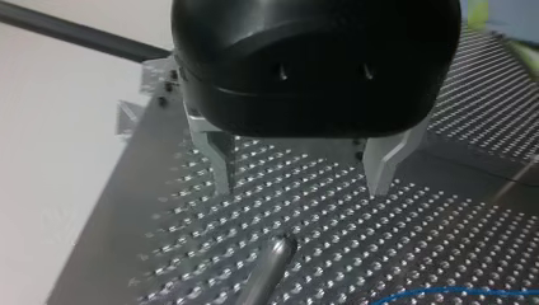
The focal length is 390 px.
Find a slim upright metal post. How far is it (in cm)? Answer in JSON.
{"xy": [271, 258], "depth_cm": 14.8}
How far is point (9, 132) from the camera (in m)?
0.374
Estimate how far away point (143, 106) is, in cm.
46.9
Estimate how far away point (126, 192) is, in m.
0.334
